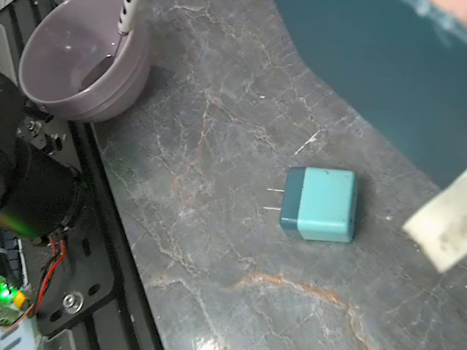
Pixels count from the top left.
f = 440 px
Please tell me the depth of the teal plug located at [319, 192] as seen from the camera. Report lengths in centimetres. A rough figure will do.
28
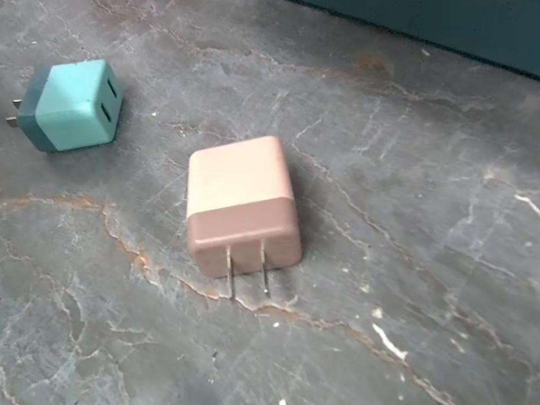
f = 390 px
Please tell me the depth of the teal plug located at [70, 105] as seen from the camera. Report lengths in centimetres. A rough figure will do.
20
